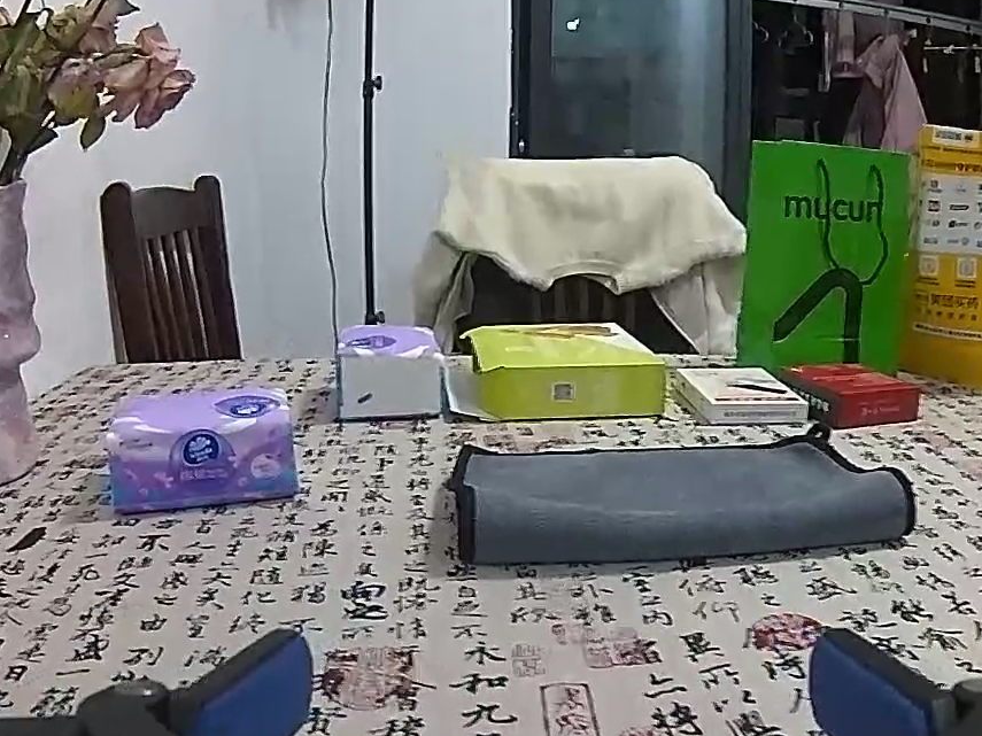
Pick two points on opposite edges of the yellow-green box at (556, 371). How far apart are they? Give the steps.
True span ≈ 17.4 cm
Opposite edges: (474, 373), (665, 369)
Apparent span = √((665 - 474)² + (373 - 369)²) = 191 px
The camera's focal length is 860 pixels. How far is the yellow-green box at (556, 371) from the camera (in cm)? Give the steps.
Distance from the camera = focal length · true span / apparent span = 860 · 17.4 / 191 = 78.3 cm
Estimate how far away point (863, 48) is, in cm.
312.7
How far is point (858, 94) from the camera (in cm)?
316.5
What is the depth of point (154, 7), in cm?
110.0
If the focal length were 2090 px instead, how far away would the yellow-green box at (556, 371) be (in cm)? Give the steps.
Distance from the camera = focal length · true span / apparent span = 2090 · 17.4 / 191 = 190.4 cm
